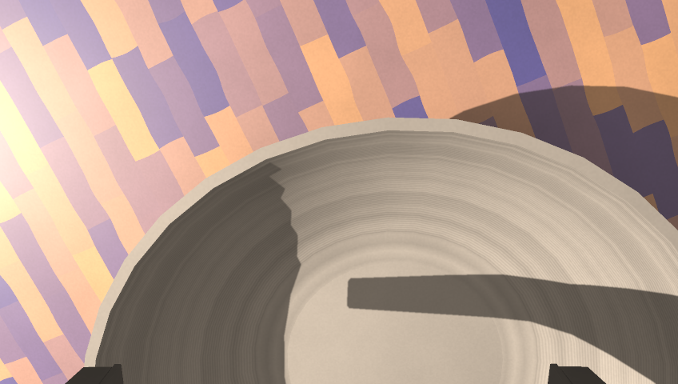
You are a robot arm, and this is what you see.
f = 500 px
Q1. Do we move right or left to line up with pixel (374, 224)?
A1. Right.

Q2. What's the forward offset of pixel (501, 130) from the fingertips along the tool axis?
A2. 0.6 centimetres.

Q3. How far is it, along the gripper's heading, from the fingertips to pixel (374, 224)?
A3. 4.4 centimetres.

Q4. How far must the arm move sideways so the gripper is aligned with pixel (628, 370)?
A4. Right: 8.9 centimetres.

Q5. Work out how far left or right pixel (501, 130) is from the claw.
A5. Right: 3.8 centimetres.

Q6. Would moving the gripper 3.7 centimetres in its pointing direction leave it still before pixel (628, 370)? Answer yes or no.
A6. No.

